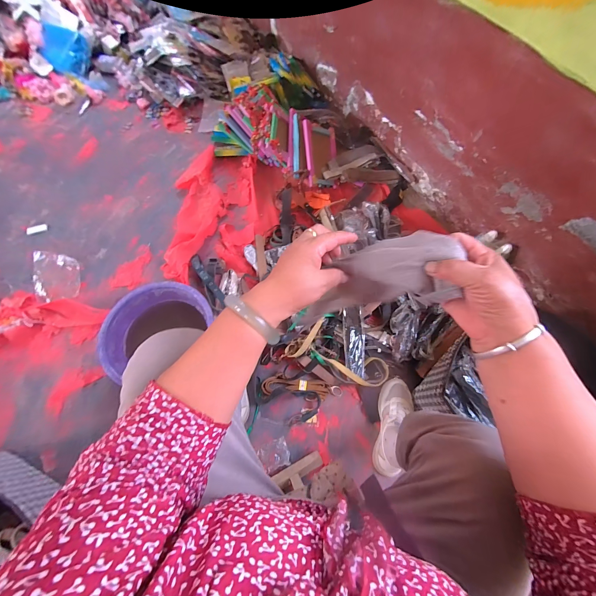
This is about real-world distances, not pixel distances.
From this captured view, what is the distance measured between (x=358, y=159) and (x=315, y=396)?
0.91 meters

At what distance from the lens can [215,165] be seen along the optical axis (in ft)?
3.62

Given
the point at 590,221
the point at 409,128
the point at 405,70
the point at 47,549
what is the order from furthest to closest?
1. the point at 409,128
2. the point at 405,70
3. the point at 590,221
4. the point at 47,549

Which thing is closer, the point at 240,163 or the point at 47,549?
the point at 47,549

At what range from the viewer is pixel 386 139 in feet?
3.75

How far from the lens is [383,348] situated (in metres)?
0.83

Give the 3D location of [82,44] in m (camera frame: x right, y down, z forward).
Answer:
(-0.981, -1.155, 1.222)

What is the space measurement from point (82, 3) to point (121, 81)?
458mm

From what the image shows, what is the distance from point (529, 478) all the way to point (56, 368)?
1083 mm

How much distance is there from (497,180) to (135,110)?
4.837 ft

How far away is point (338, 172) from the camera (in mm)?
1039

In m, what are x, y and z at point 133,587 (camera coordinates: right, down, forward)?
(-0.100, 0.177, 0.164)

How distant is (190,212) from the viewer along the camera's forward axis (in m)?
0.98

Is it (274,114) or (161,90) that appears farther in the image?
(161,90)

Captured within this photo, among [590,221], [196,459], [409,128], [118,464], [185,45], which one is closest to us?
[118,464]

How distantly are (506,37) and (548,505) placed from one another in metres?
0.95

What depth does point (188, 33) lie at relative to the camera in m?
1.13

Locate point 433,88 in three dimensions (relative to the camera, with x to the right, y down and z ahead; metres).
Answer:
(0.434, -0.670, 0.858)

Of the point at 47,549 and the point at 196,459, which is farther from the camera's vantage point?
the point at 196,459

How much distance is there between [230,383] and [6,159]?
148.4cm

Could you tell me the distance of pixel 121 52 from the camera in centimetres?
126.6

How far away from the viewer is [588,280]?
0.77m

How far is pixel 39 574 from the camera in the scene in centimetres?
15.6
